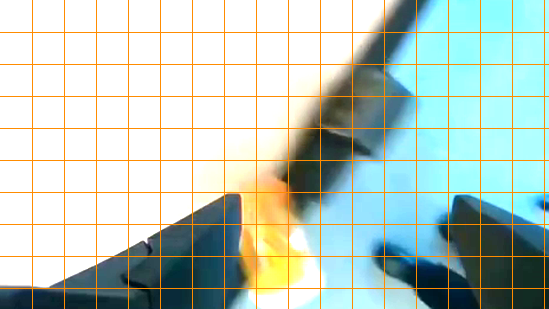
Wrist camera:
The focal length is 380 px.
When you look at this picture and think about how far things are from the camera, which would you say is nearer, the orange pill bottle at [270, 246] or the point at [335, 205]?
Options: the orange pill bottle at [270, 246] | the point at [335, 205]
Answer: the orange pill bottle at [270, 246]
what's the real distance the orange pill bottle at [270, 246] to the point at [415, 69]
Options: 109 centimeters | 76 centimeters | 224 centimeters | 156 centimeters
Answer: 109 centimeters
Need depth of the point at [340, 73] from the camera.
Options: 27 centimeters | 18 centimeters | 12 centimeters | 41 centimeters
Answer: 27 centimeters
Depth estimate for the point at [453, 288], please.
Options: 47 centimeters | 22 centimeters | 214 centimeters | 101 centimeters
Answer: 101 centimeters
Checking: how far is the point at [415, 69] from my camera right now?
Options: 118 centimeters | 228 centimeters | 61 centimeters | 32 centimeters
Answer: 118 centimeters
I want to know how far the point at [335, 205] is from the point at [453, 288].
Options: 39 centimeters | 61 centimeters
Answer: 39 centimeters
